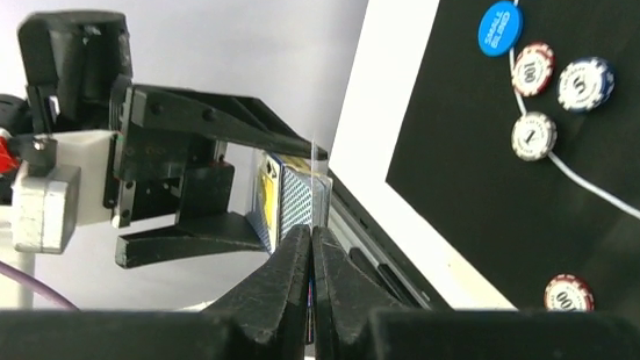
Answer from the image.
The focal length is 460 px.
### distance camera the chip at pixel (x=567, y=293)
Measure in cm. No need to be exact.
36

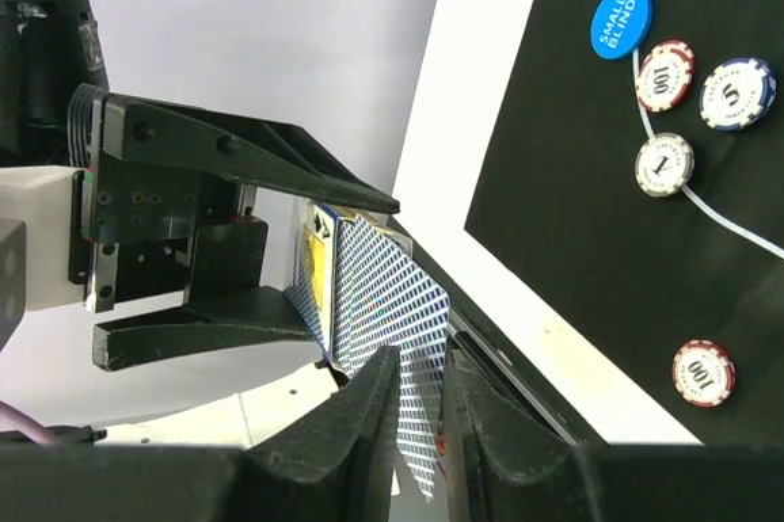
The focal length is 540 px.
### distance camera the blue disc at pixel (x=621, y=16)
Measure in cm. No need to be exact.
38

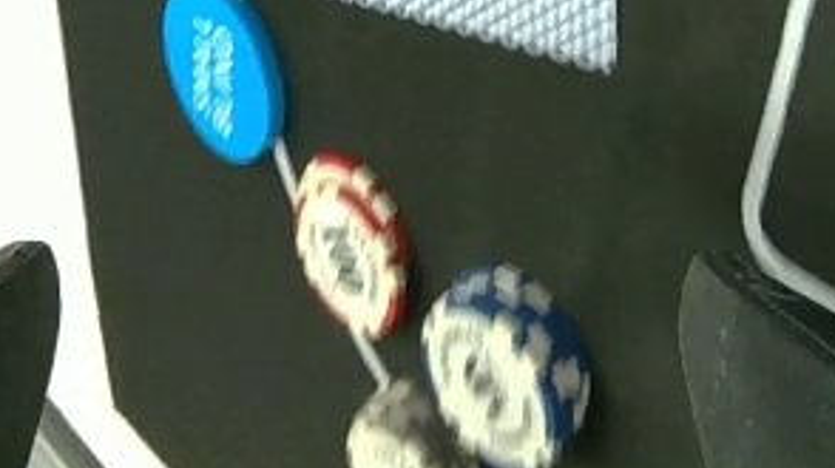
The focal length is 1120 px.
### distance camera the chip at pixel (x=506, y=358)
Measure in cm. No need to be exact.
23

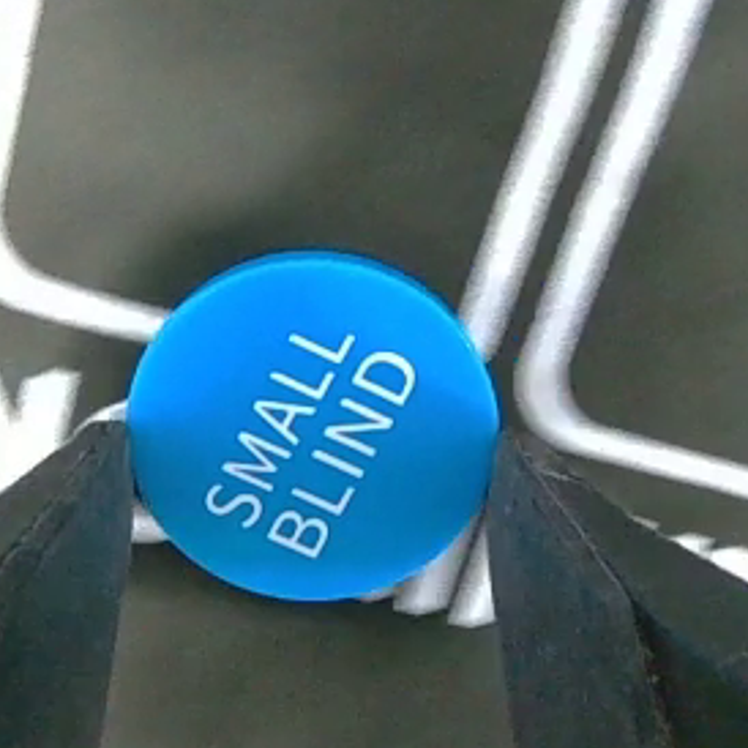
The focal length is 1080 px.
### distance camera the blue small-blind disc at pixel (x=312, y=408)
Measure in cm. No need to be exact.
14

